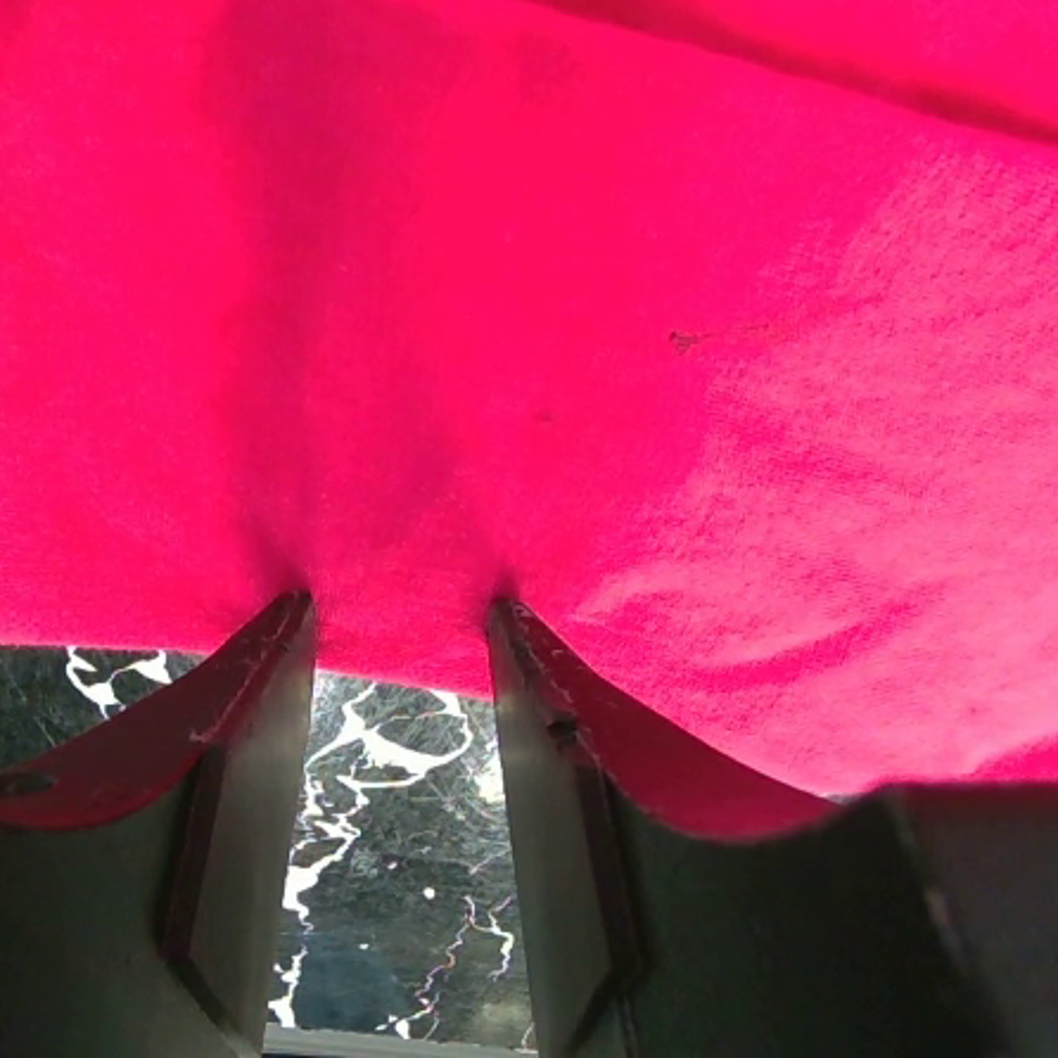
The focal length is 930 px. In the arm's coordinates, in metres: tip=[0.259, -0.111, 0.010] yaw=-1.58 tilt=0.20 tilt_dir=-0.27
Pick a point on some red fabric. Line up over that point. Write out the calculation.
Red fabric: at (682, 285)
Going straight down, the gripper lands at: (397, 615)
Offset right in the picture ~ 0.037 m
Offset up in the picture ~ 0.055 m
Picture right, in the arm's axes = (cos(yaw), sin(yaw)) = (cos(-1.58), sin(-1.58)) = (-0.009, -1.000)
Picture up, in the arm's axes = (-sin(yaw), cos(yaw)) = (1.000, -0.009)
Move = offset right * picture right + offset up * picture up = 0.037 * (-0.009, -1.000) + 0.055 * (1.000, -0.009) = (0.055, -0.037) m
New position = tip + move = (0.259, -0.111) + (0.055, -0.037) = (0.314, -0.148) m
Distance to move = sqrt(0.055**2 + (-0.037)**2) = 0.066 m
Already lined up (within 0.02 m)? 0.066 >= 0.02, so no
